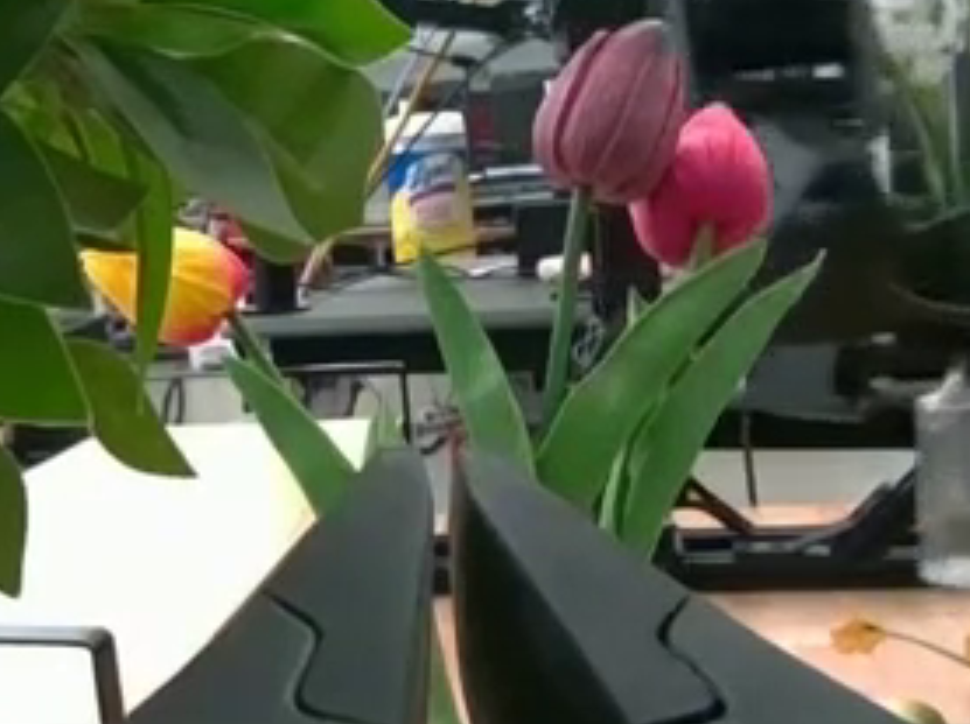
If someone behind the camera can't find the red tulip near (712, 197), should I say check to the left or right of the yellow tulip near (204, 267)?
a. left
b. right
b.
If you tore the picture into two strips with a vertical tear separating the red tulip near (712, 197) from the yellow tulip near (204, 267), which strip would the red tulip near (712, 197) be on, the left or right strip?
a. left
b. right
b.
